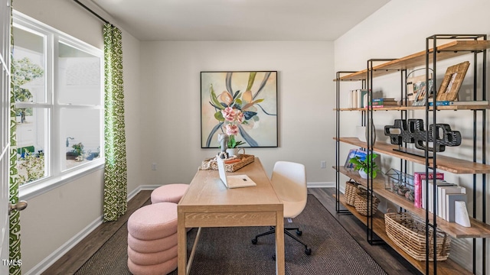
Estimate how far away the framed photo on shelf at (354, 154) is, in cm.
345.9
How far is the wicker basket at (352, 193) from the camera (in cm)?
320.9
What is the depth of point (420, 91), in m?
2.148
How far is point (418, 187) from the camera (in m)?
2.066
